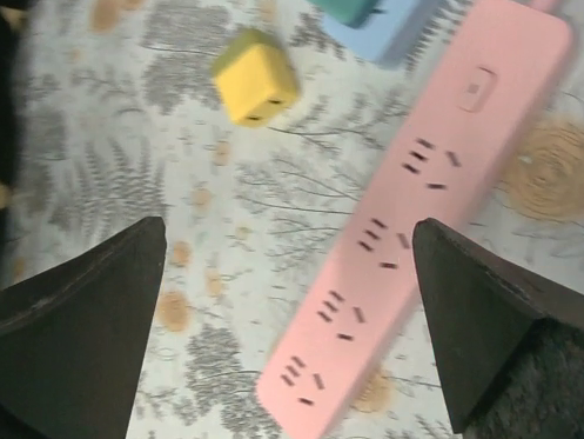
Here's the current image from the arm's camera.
If the picture were rotated 90 degrees clockwise, would the yellow cube at <250, 71> appear above or below the pink power strip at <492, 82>?
A: below
B: above
B: above
If the yellow cube at <250, 71> were turned to face the pink power strip, would it be facing to the right or left in the photo?
A: left
B: right
B: right
